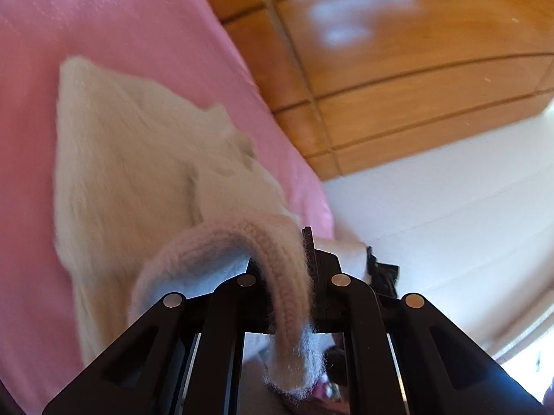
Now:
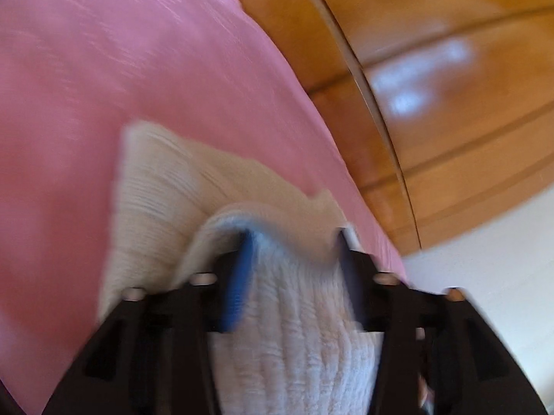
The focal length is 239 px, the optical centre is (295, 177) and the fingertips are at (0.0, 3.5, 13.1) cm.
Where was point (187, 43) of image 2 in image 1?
out of view
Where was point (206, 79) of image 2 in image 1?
[119, 21]
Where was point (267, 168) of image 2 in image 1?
[164, 85]
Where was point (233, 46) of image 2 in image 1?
out of view
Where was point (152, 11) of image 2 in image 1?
out of view
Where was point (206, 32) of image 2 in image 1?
out of view
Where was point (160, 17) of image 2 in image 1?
out of view
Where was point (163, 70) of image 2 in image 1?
[86, 19]
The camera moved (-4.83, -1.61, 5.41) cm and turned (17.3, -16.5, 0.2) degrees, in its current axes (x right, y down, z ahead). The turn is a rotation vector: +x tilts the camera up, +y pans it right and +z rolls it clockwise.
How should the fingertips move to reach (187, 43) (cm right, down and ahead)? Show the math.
In image 1: out of view, so can't triangulate
Estimated depth ≈ 17.2 cm
Right of the camera ≈ -9.6 cm
Down from the camera ≈ -11.8 cm
Offset = (right, down, depth) − fingertips = (-9.6, -11.8, 17.2) − (0.0, 3.5, 13.1) = (-9.6, -15.3, 4.1) cm
Between the fingers? no
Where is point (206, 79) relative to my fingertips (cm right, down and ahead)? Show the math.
In image 1: (119, 21)
Lens distortion: too large to triangulate
Estimated depth ≈ 18.6 cm
Right of the camera ≈ -7.8 cm
Down from the camera ≈ -8.5 cm
Offset = (right, down, depth) − fingertips = (-7.8, -8.5, 18.6) − (0.0, 3.5, 13.1) = (-7.8, -12.0, 5.5) cm
Between the fingers? no
